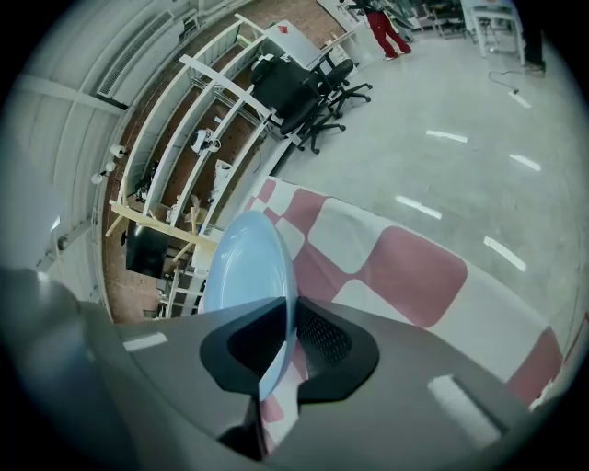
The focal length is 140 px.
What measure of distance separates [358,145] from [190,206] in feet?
8.438

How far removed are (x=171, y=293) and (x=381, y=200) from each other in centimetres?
331.0

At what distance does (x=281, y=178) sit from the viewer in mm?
1855

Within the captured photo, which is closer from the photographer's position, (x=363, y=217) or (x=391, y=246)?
(x=391, y=246)

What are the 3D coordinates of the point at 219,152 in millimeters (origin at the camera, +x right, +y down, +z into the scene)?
(-1229, -1271, 1917)

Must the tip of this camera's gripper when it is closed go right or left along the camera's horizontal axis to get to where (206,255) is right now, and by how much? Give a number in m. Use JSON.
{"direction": "left", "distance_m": 0.233}

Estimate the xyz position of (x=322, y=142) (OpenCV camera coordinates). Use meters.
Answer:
(0.321, -1.040, 1.459)

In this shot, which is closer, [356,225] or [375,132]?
[356,225]

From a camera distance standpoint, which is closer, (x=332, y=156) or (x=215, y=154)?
(x=332, y=156)

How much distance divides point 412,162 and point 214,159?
252.2cm

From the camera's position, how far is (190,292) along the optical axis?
204.6 centimetres

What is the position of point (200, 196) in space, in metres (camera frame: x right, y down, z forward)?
(-1.618, -0.580, 2.062)

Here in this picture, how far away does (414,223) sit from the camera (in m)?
0.616

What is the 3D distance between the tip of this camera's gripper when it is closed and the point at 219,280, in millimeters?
154

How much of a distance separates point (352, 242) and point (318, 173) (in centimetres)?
132.3

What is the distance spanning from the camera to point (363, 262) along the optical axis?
0.430 feet

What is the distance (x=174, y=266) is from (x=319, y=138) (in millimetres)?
3393

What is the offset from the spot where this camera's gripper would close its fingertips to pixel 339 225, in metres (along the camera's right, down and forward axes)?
(0.061, -0.059, 0.060)

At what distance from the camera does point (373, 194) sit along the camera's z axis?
0.852m

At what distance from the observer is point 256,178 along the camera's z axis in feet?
6.893

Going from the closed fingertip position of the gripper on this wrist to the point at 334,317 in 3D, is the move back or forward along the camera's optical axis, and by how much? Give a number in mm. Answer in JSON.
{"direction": "back", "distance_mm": 37}

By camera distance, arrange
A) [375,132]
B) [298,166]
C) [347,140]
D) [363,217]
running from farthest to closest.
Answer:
1. [298,166]
2. [347,140]
3. [375,132]
4. [363,217]

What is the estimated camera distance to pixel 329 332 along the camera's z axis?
0.229 ft

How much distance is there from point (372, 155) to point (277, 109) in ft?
4.072

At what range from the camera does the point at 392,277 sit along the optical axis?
0.106 metres

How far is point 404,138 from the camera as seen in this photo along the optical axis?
766 mm

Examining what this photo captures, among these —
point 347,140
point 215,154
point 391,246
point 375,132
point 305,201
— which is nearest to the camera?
point 391,246
